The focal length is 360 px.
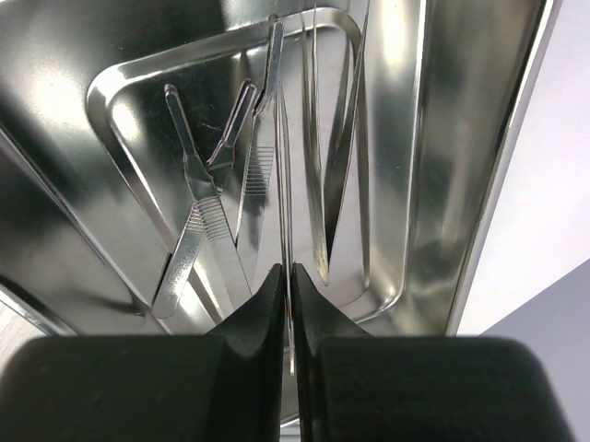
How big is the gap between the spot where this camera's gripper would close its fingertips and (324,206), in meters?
0.037

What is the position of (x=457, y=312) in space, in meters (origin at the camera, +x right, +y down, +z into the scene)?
(0.087, 0.049, 0.186)

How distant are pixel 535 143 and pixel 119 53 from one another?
0.654 ft

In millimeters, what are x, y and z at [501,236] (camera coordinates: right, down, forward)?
(142, 11, 239)

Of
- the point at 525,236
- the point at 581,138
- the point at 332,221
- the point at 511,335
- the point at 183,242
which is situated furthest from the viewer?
the point at 511,335

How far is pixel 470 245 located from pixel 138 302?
15.4cm

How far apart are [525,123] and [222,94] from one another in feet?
0.497

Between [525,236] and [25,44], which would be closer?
[25,44]

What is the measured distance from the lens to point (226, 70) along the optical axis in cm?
11.6

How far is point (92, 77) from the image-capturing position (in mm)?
105

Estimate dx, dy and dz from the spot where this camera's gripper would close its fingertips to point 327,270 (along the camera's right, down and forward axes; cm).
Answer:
(2.2, 0.8, 5.2)

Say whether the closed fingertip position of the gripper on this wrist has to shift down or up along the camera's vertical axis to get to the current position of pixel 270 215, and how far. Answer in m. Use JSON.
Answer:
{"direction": "up", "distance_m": 0.022}

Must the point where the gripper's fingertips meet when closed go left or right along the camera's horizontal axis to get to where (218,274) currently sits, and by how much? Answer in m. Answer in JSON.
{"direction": "left", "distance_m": 0.035}

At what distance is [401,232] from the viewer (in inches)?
7.91

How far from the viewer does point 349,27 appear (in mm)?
119

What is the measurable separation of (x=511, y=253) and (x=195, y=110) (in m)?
0.247

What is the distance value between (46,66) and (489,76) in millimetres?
131

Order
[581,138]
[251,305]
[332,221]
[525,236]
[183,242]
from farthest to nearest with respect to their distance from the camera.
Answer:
[525,236] > [581,138] > [332,221] > [183,242] > [251,305]

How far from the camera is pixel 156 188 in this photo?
13.5 centimetres

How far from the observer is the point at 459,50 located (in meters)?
0.118

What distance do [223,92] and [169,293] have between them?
0.102 m

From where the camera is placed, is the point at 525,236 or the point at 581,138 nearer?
the point at 581,138

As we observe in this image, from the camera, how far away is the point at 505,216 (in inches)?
8.88

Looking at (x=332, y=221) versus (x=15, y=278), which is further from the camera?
(x=332, y=221)

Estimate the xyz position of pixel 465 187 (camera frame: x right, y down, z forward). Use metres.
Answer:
(0.069, -0.013, 0.141)

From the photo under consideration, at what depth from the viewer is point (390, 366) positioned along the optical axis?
0.101 feet

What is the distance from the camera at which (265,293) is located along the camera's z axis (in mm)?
102
